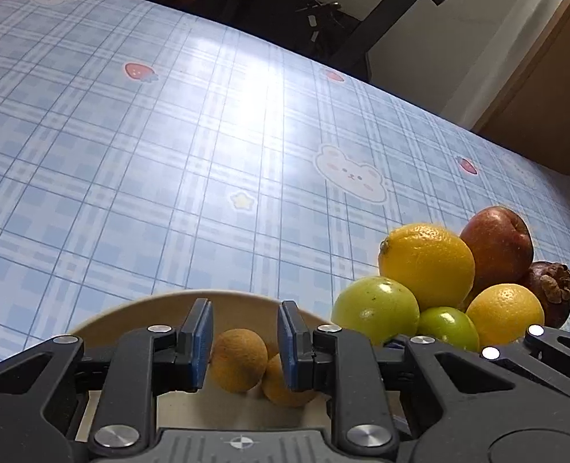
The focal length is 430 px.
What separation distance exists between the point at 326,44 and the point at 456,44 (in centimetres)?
43.5

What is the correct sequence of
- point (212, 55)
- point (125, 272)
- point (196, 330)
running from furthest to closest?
point (212, 55)
point (125, 272)
point (196, 330)

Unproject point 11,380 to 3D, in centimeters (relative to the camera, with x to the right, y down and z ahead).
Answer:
(-5.6, 3.2, 7.3)

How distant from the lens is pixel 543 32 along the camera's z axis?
1.819ft

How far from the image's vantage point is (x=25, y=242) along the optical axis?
188mm

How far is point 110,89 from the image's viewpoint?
0.286 m

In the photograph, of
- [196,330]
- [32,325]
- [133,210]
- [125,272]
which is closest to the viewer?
[196,330]

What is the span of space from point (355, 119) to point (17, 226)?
12.33 inches

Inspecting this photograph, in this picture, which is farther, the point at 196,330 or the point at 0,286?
the point at 0,286

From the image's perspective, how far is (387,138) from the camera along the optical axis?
0.405 meters

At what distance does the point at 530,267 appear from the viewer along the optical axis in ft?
0.973

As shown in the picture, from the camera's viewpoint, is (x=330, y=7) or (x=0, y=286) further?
(x=330, y=7)

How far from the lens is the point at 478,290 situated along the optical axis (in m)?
0.292

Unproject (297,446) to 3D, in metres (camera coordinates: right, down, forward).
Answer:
(0.003, 0.034, 0.062)

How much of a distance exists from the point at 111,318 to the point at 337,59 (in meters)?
0.999

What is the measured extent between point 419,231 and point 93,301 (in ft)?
0.602

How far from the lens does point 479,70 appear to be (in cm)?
106.2

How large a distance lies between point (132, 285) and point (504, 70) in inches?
33.26

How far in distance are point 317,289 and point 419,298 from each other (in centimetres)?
6.1

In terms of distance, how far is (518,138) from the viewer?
0.650m

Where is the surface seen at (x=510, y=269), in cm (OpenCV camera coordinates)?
(16.4, 2.9, 28.0)

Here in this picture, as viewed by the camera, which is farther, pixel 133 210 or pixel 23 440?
pixel 133 210

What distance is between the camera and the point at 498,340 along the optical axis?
239 mm
